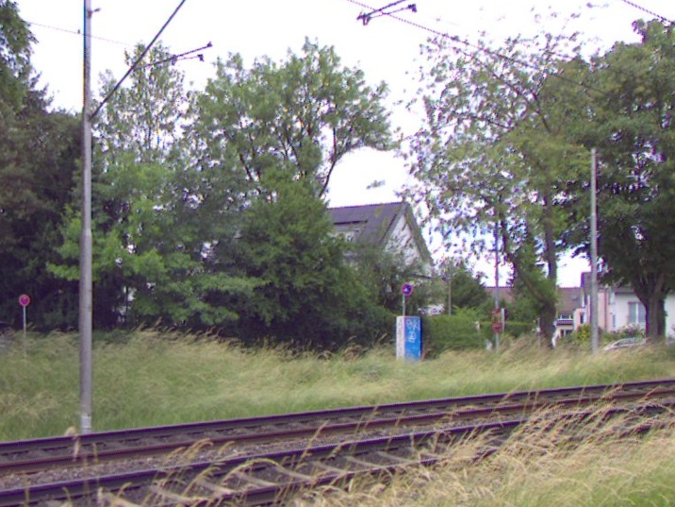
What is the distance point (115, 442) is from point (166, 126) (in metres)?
38.3

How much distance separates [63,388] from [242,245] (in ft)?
77.9

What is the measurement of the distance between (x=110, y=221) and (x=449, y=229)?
18.8m

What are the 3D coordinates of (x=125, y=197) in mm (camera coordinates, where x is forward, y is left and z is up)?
(38288, 8775, 2281)

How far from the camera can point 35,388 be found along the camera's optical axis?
18.1 metres

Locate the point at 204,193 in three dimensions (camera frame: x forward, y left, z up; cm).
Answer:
(4092, 586, 255)

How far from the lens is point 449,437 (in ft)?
46.8

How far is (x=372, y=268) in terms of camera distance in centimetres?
5030

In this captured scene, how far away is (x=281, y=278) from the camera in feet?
138

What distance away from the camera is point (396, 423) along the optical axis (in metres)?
16.1

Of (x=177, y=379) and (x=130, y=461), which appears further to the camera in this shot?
(x=177, y=379)

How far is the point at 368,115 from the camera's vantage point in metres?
53.7

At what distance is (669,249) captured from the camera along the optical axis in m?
42.4

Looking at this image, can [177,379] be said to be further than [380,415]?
Yes

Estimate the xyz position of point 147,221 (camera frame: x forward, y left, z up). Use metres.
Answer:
(38.25, 7.82, 1.32)

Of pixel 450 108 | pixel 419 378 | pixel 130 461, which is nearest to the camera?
pixel 130 461

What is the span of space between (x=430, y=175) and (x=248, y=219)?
11967 millimetres

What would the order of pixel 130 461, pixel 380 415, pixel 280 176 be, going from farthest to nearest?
pixel 280 176, pixel 380 415, pixel 130 461

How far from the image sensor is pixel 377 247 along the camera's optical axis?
56.7 metres

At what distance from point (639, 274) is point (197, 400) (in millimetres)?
28529

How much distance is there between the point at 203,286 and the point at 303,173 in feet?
42.3

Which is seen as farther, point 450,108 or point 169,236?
point 169,236

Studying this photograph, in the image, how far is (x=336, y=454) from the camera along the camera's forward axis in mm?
12273
